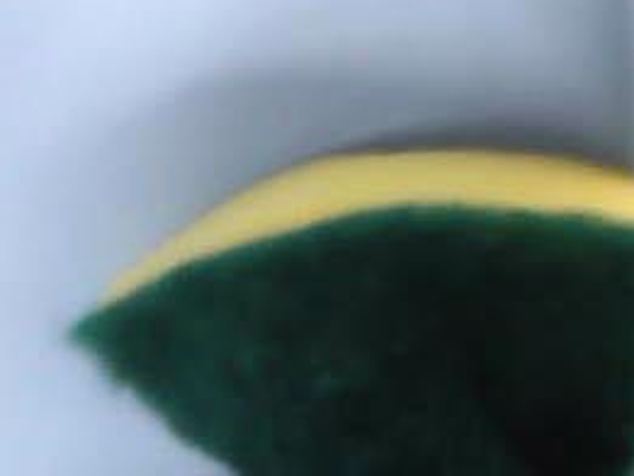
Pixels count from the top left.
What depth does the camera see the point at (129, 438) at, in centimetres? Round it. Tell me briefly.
The distance between the lens and the point at (129, 438) is 22 cm.
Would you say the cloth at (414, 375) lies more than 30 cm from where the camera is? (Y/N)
N.
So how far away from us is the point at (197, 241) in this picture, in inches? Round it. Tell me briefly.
Seen from the camera, the point at (197, 241) lies at a depth of 9 in.
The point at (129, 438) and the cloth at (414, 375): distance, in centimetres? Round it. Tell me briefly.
Between the point at (129, 438) and the cloth at (414, 375), the distance is 10 cm.
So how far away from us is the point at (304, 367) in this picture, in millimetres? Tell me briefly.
The point at (304, 367) sits 146 mm from the camera.
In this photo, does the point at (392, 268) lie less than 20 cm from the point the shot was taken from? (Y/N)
Y.
